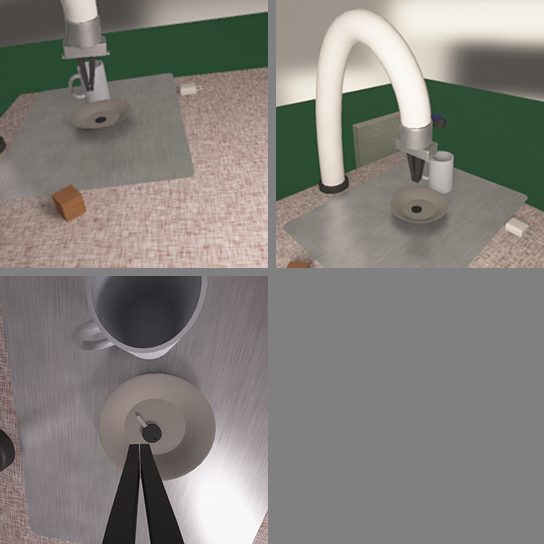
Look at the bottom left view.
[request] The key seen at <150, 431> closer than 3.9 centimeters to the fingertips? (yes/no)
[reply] No
